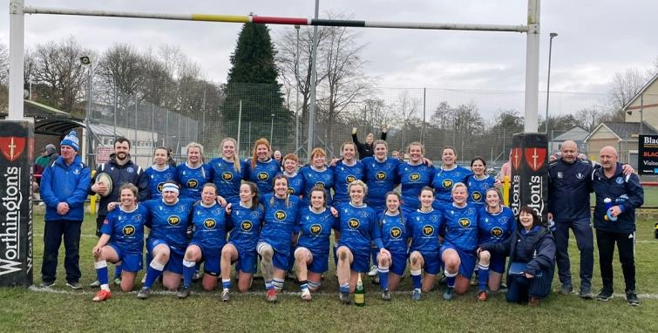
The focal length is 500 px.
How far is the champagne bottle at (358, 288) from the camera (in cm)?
503.9
